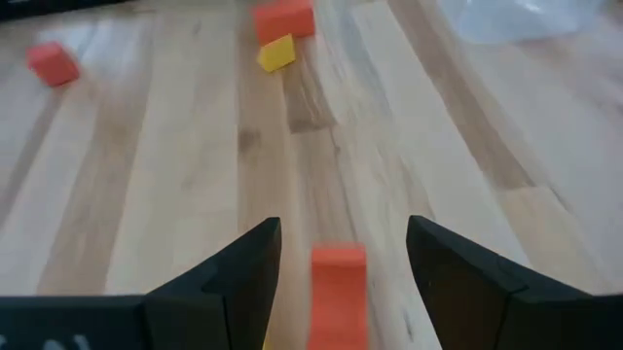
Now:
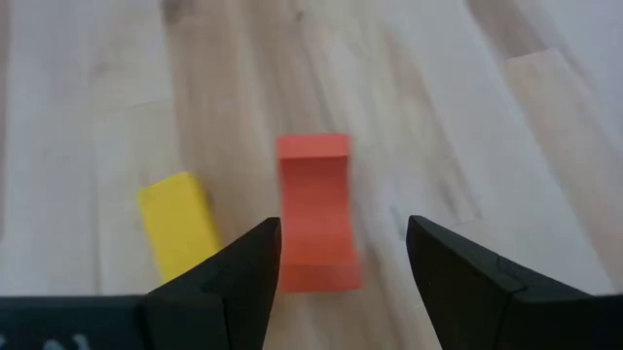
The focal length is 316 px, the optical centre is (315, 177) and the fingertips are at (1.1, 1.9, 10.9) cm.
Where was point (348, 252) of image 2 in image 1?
[361, 346]
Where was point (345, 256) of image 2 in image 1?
[359, 345]
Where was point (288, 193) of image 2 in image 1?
[316, 292]
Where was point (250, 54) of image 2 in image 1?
[298, 178]
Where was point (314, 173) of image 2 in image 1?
[337, 275]
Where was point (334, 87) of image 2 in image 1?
[359, 206]
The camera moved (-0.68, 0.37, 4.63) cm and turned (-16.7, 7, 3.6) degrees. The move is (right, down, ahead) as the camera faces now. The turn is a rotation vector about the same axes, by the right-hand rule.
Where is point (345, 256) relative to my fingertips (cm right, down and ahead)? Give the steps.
Match in image 1: (359, 345)
Lens distortion: small
Corrected for the turn = (359, 345) rotated by (16.7, -7, -3.6) degrees = (324, 238)
Parallax in x = 324 - 345 = -21 px
Pixels from centre = 324 - 315 = 9 px
Depth = (focal length * move right - pixels from centre * move ahead) / parallax = (316 * (-0.68) - 9 * 4.63) / (-21) = (-214.88 - 41.67) / (-21) = -256.55 / (-21) = 12.2 cm
Right of the camera = (x - centre x) * depth / focal length = (345 - 315) * 12.2 / 316 = 1.2 cm
Down from the camera = (y - centre y) * depth / focal length = (256 - 177) * 12.2 / 316 = 3.0 cm
From the fingertips = (right, down, depth) - fingertips = (1.2, 3.0, 12.2) - (1.1, 1.9, 10.9) = (0.1, 1.1, 1.3) cm
Between the fingers? maybe
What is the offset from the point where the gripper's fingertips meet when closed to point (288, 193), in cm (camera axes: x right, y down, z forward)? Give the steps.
Match in image 1: (316, 292)
Lens distortion: small
Corrected for the turn = (316, 292) rotated by (16.7, -7, -3.6) degrees = (282, 196)
Parallax in x = 282 - 288 = -6 px, too small to triangulate
Depth ≈ 13.9 cm
Right of the camera = (x - centre x) * depth / focal length = (288 - 315) * 13.9 / 316 = -1.2 cm
Down from the camera = (y - centre y) * depth / focal length = (193 - 177) * 13.9 / 316 = 0.7 cm
From the fingertips = (right, down, depth) - fingertips = (-1.2, 0.7, 13.9) - (1.1, 1.9, 10.9) = (-2.3, -1.2, 3.0) cm
Between the fingers? no
